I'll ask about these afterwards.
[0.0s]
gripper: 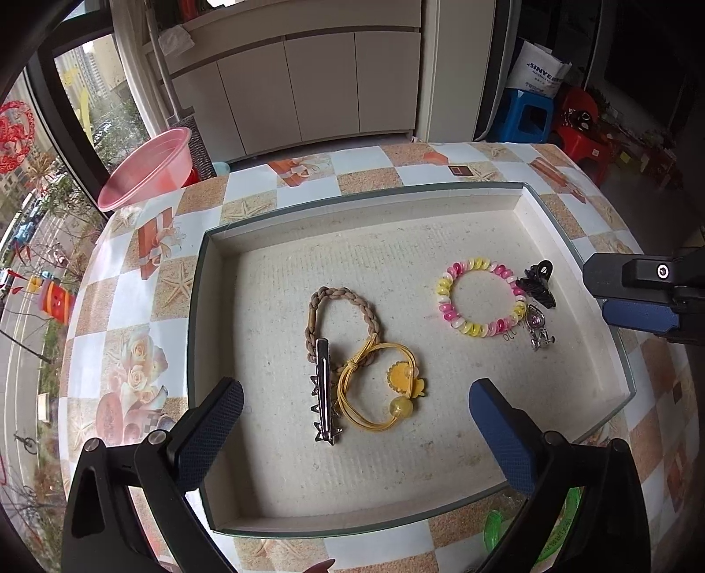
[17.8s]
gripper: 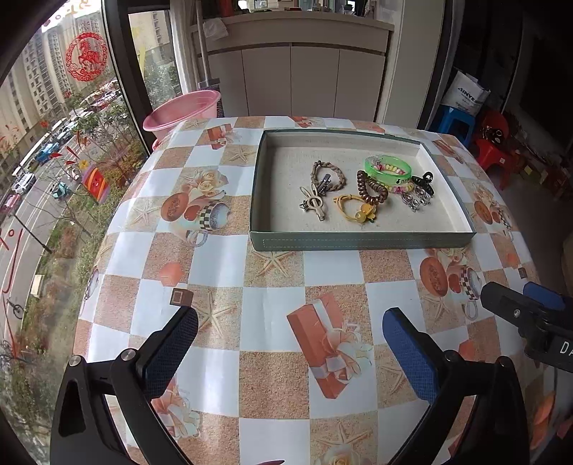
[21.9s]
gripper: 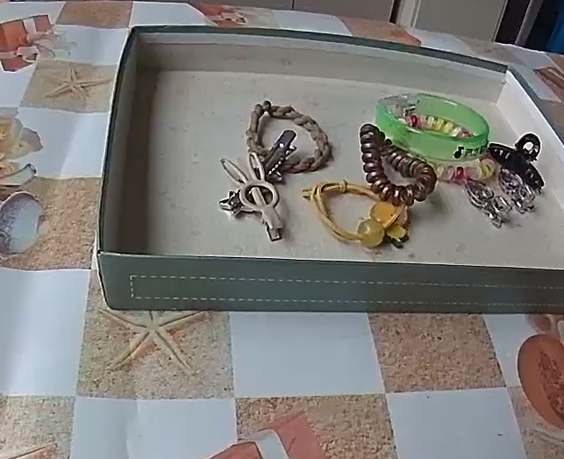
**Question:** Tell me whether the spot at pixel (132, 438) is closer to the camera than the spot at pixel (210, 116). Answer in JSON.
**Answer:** {"estimate": true}

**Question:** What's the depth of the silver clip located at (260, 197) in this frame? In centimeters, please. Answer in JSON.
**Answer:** {"estimate_cm": 27.1}

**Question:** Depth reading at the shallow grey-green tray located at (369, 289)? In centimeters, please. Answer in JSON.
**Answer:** {"estimate_cm": 22.9}

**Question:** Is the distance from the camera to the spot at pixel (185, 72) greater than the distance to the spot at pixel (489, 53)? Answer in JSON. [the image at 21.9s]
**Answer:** {"estimate": false}

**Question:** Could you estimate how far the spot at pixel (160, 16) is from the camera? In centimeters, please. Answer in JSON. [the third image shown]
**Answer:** {"estimate_cm": 44.0}

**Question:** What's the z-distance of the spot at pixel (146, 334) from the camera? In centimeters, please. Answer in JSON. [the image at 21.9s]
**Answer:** {"estimate_cm": 21.7}

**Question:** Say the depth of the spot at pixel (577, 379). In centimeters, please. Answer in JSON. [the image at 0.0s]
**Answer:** {"estimate_cm": 14.9}

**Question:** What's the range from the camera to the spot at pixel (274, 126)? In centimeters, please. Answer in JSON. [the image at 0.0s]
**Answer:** {"estimate_cm": 104.1}

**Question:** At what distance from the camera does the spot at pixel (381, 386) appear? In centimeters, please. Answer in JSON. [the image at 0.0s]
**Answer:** {"estimate_cm": 15.9}

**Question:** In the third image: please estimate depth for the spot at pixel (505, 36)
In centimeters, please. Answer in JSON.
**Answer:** {"estimate_cm": 141.3}

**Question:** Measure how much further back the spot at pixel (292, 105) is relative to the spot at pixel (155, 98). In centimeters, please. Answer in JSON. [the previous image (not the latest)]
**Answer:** {"estimate_cm": 32.7}

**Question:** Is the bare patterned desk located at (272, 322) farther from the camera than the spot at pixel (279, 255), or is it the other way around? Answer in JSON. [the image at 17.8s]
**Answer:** {"estimate": "spot at pixel (279, 255)"}

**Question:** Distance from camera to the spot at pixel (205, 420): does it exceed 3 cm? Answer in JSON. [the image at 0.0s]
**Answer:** {"estimate": true}

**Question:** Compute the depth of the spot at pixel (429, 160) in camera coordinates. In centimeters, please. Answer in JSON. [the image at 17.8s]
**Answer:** {"estimate_cm": 30.7}

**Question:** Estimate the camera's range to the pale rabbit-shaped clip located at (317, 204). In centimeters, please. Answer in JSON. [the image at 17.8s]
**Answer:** {"estimate_cm": 26.7}

